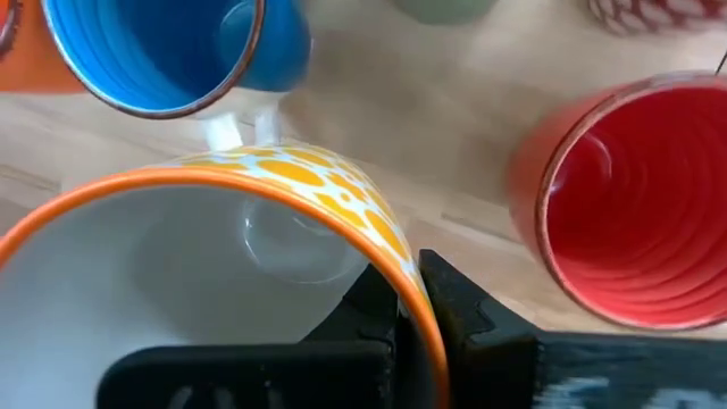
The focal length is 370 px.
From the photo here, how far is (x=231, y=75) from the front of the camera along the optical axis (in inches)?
5.23

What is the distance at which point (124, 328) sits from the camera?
10.8cm

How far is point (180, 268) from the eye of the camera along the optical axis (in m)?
0.124

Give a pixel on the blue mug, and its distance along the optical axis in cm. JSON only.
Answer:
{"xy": [170, 51], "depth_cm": 19.3}

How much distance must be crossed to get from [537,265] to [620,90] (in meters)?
0.189

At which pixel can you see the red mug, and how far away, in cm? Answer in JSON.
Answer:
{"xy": [629, 199], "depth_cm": 19.6}

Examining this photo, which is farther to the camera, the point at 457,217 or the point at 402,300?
the point at 457,217

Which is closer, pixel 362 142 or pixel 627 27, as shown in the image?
pixel 627 27

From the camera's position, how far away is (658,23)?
161mm

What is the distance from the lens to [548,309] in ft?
0.945

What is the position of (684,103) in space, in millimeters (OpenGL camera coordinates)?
(122, 40, -143)

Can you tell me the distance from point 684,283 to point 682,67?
0.429ft

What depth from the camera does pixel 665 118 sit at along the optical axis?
0.535 feet

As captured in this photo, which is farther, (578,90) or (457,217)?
(457,217)

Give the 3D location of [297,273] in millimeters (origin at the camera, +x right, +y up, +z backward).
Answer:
(-32, -29, -157)

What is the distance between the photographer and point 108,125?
0.303 metres

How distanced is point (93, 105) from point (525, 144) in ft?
1.092

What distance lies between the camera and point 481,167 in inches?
9.00
